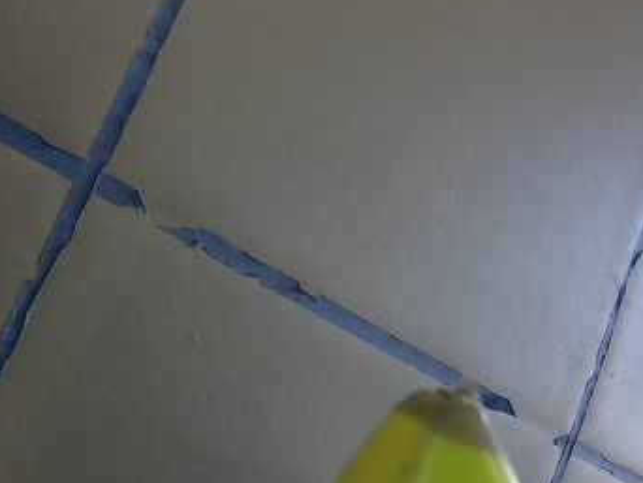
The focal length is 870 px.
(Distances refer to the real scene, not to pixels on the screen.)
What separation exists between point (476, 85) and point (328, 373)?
183mm

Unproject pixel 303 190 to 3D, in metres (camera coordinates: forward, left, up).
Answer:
(0.425, 0.009, 0.025)

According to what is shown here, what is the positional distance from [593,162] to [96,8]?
0.357 m

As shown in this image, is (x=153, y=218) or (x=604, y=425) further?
(x=604, y=425)

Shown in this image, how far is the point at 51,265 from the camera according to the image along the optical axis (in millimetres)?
345

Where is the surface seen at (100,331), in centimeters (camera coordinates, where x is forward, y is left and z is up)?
(36.3, 9.3, -3.8)

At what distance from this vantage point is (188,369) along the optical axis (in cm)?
39.4

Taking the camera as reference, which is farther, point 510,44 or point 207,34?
point 510,44

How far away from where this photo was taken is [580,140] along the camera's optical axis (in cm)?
56.7

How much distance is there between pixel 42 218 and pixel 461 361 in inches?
10.73

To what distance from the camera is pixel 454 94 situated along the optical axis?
0.486 metres

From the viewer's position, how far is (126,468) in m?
0.379

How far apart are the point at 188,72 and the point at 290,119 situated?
0.196ft

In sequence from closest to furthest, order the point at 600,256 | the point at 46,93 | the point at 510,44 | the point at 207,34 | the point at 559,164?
the point at 46,93, the point at 207,34, the point at 510,44, the point at 559,164, the point at 600,256

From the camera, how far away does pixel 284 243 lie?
16.57 inches

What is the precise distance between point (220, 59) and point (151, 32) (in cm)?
3.7

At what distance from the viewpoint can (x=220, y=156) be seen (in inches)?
15.41

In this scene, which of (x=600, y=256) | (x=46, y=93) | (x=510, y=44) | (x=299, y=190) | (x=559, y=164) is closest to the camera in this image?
(x=46, y=93)

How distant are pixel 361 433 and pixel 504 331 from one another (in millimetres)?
123

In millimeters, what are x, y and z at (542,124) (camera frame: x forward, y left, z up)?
(540, -134, 71)

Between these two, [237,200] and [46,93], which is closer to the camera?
[46,93]

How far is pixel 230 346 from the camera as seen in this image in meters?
0.408

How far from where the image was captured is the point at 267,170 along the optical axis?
0.409 m
